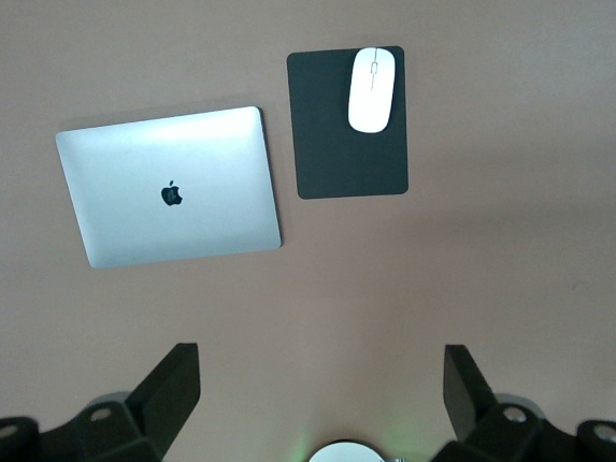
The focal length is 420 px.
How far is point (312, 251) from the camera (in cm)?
64.2
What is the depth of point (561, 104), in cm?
59.1
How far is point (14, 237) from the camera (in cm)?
64.2
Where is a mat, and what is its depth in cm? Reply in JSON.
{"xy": [349, 161], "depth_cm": 61.0}
